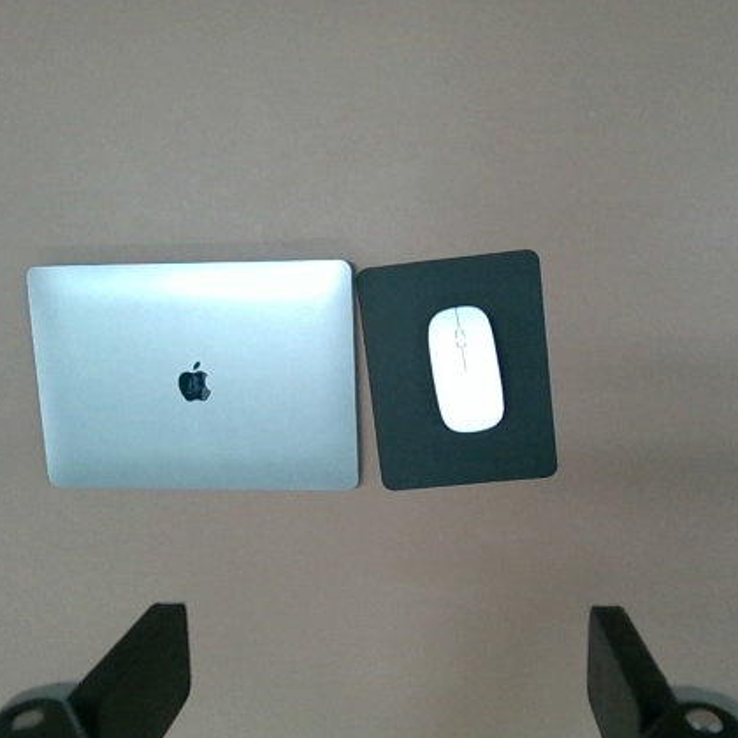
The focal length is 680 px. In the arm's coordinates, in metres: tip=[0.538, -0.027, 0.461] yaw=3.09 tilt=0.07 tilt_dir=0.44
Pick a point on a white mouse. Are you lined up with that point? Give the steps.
White mouse: at (463, 341)
Going straight down, the gripper lands at: (450, 393)
Error right in the picture: about 0.013 m
Error up in the picture: about 0.046 m
Picture right, in the arm's axes = (cos(yaw), sin(yaw)) = (cos(3.09), sin(3.09)) = (-0.999, 0.052)
Picture up, in the arm's axes = (-sin(yaw), cos(yaw)) = (-0.052, -0.999)
Move = error right * picture right + error up * picture up = 0.013 * (-0.999, 0.052) + 0.046 * (-0.052, -0.999) = (-0.015, -0.045) m
Target = tip + move = (0.538, -0.027) + (-0.015, -0.045) = (0.523, -0.072) m
Distance to move = sqrt((-0.015)^2 + (-0.045)^2) = 0.047 m
Lined up (within 0.02 m)? 0.047 >= 0.02, so no
